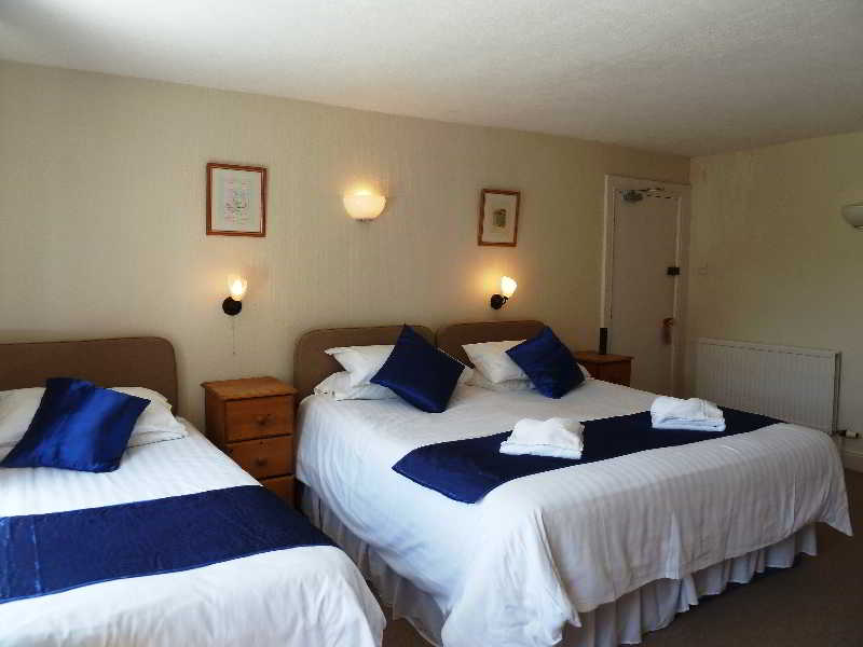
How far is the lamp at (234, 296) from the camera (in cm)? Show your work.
Edges: (239, 277), (229, 316)
True size ≈ 22.5 cm
Size in the image = √((239 - 229)² + (316 - 277)²) = 40 px
Focal length ≈ 620 px
Distance = focal length · true size / size in the image = 620 · 22.5 / 40 = 348.8 cm
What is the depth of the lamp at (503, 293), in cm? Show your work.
Edges: (512, 277), (493, 310)
True size ≈ 25.8 cm
Size in the image = √((512 - 493)² + (310 - 277)²) = 38 px
Distance = focal length · true size / size in the image = 620 · 25.8 / 38 = 420.9 cm
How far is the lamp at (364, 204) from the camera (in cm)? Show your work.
Edges: (342, 203), (386, 203)
True size ≈ 27.3 cm
Size in the image = 386 - 342 = 44 px
Distance = focal length · true size / size in the image = 620 · 27.3 / 44 = 384.7 cm
